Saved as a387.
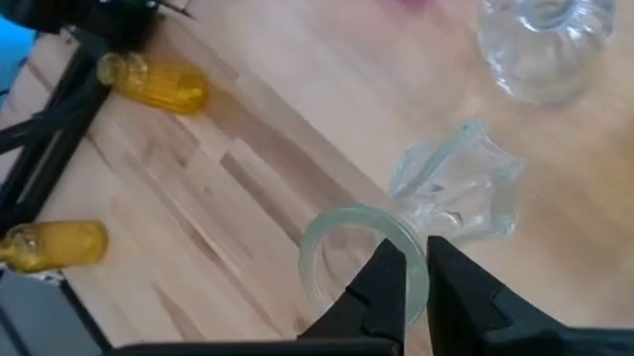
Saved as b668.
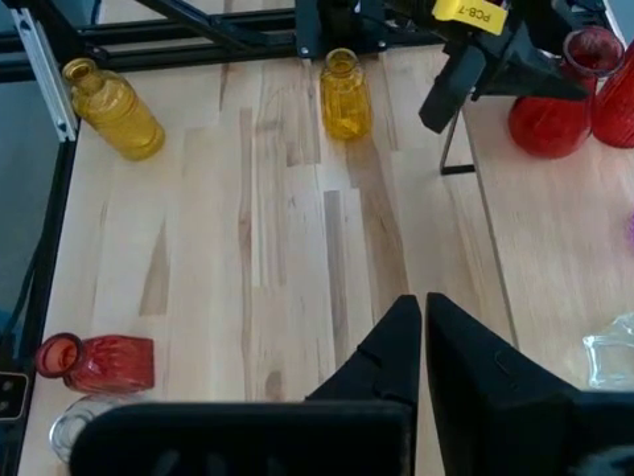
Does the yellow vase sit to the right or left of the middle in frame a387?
left
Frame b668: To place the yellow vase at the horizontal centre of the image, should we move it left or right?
right
